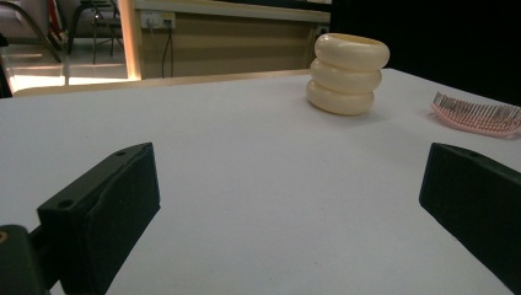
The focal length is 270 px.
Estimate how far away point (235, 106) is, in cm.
38.1
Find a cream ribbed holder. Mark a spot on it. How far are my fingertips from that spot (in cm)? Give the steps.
Where the fingertips would meet: pixel (284, 152), depth: about 11.2 cm
Cream ribbed holder: pixel (353, 55), depth: about 34.2 cm
Ahead = object depth - fingertip depth = 34.2 - 11.2 = 23.0 cm
Right of the fingertips: about 10.9 cm
Down from the fingertips: about -12.0 cm
Straight-line distance = sqrt(ahead^2 + right^2 + down^2) = sqrt(23.0^2 + 10.9^2 + (-12.0)^2) = 28.1 cm
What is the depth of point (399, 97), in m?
0.498
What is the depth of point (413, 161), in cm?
29.7
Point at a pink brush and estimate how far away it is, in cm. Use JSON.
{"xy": [482, 119], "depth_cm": 39.2}
